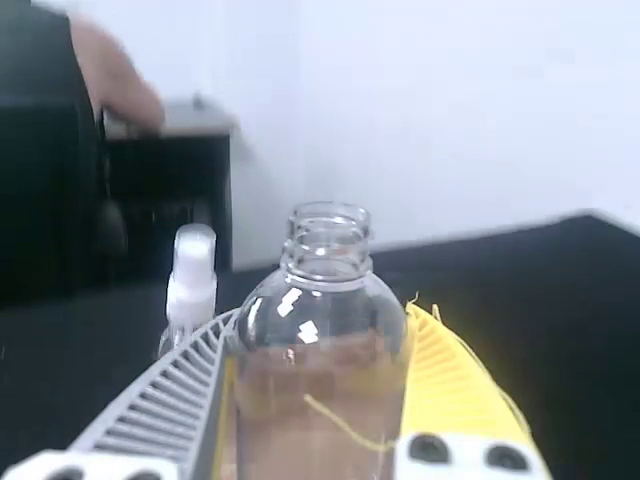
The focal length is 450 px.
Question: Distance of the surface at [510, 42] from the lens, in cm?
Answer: 85

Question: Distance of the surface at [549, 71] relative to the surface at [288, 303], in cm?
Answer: 86

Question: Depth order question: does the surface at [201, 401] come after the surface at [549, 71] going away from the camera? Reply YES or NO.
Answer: NO

